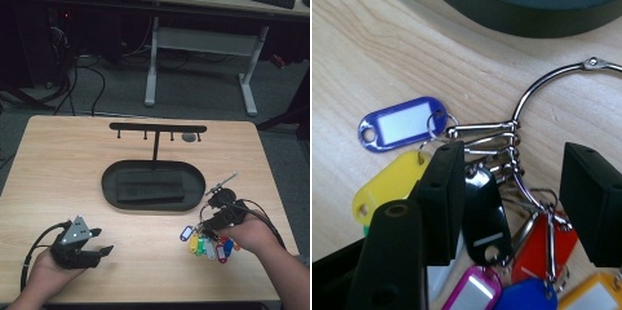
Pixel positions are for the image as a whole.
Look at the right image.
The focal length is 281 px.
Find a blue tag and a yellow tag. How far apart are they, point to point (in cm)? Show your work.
Blue tag: pixel (401, 122), depth ≈ 14.2 cm
Yellow tag: pixel (388, 187), depth ≈ 14.0 cm
Difference in the image plane ≈ 3.4 cm
Depth difference = 14.2 − 14.0 = 0.2 cm
Total distance = √(difference in the image plane² + depth difference²) = √(3.4² + 0.2²) = 3.4 cm
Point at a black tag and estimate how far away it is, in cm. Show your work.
Pixel: (482, 213)
Edges: (473, 175), (493, 265)
Apparent size = √((493 − 473)² + (265 − 175)²) = 92 px
Real size ≈ 4.2 cm
Distance from the camera = focal length × real size ÷ apparent size = 281 × 4.2 ÷ 92 = 12.8 cm
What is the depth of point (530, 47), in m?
0.14
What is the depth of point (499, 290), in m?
0.14
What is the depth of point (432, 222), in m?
0.08
